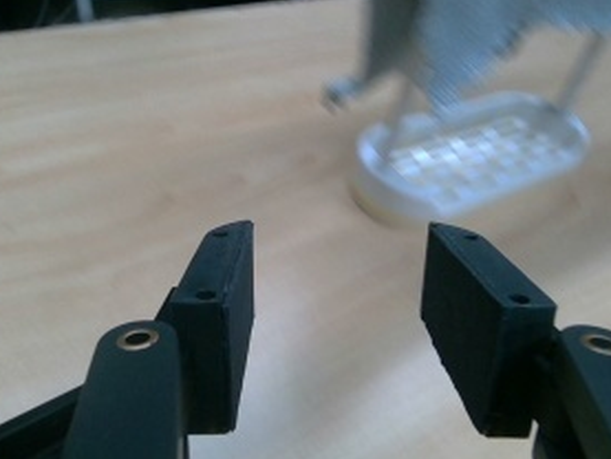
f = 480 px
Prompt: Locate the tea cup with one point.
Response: No tea cup in this image

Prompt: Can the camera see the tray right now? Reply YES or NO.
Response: YES

